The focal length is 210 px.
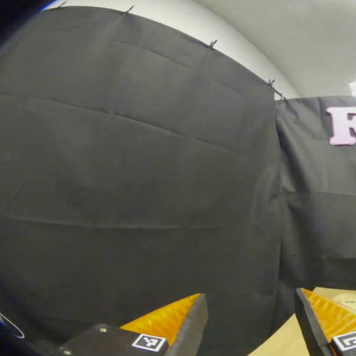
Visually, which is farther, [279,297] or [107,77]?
[279,297]

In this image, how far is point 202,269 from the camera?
2.937ft

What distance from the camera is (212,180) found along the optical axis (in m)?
1.023

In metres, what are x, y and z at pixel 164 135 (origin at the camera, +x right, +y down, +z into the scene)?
(-0.065, -0.211, 0.893)

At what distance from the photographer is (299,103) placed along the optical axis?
58.45 inches

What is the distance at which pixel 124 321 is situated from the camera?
63.8 centimetres

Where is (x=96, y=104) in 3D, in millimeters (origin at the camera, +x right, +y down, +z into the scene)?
(-338, -315, 718)

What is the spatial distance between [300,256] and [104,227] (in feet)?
3.973

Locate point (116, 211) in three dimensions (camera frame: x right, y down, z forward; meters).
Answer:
(-0.237, 0.135, 0.736)

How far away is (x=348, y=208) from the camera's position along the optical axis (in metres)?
0.969

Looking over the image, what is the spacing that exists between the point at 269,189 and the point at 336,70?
3.081 meters

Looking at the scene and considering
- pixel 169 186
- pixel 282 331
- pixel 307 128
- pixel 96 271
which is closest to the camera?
pixel 282 331

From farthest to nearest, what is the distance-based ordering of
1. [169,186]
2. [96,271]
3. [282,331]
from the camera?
[169,186], [96,271], [282,331]

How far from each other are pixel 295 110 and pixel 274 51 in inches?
75.97

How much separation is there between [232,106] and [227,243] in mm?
930

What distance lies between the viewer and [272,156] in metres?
1.396

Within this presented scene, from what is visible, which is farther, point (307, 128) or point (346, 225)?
point (307, 128)

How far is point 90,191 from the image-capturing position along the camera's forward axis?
69.0 centimetres

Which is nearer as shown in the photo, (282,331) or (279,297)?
(282,331)

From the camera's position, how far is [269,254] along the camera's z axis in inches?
46.45

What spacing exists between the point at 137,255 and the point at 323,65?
12.514ft

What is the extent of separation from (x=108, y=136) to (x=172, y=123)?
318 mm

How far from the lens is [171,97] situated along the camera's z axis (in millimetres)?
931
